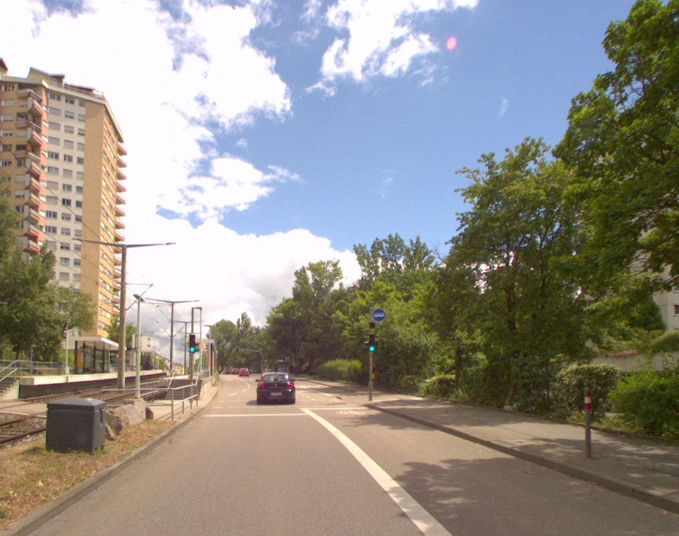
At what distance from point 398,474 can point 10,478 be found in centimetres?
519

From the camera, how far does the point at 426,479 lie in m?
6.81

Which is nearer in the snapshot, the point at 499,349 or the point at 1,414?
the point at 1,414

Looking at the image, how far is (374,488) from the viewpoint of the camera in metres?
6.25

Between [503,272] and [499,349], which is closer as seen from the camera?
[503,272]

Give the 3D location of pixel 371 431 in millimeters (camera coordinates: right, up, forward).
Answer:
(757, -3877, 12151)

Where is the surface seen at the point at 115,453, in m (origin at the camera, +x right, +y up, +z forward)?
(-3.67, -2.94, 7.65)

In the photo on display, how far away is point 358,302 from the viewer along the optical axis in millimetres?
36757

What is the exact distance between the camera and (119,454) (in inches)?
301

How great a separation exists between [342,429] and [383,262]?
2588 inches

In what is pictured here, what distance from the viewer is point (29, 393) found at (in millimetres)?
25655

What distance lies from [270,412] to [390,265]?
6040 centimetres

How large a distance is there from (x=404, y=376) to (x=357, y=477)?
22.7 metres

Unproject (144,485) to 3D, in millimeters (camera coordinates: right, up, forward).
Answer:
(-2534, -2761, 6055)

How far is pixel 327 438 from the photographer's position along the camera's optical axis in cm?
1082

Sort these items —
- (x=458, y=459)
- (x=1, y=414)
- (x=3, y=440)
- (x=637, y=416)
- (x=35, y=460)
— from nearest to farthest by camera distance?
(x=35, y=460)
(x=458, y=459)
(x=3, y=440)
(x=637, y=416)
(x=1, y=414)

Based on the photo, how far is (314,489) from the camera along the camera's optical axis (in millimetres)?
6162

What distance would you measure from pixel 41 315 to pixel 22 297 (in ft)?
13.6

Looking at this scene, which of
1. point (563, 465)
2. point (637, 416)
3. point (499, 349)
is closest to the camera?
point (563, 465)

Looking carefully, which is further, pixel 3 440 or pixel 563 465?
pixel 3 440

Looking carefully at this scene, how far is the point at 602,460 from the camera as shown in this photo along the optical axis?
7.79 meters

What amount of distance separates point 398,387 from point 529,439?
20695 millimetres

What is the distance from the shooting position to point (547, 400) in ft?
49.6
